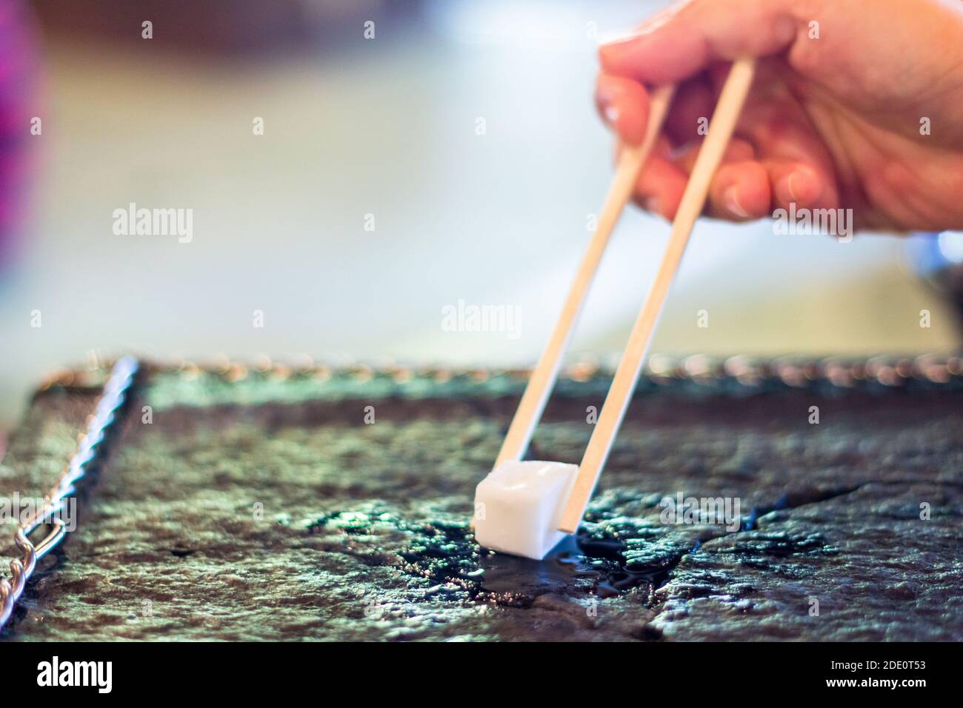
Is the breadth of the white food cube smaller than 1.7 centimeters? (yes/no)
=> No
